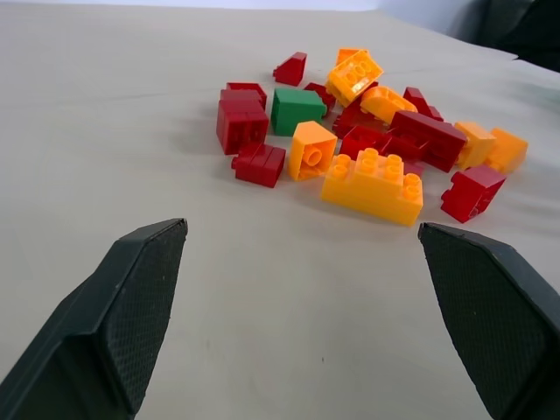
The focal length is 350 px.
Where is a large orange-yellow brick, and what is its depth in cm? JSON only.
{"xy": [354, 74], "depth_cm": 30.6}
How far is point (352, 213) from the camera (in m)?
0.221
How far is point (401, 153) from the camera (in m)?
0.266
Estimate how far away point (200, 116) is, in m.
0.298
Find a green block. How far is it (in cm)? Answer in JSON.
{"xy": [294, 107], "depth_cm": 27.9}
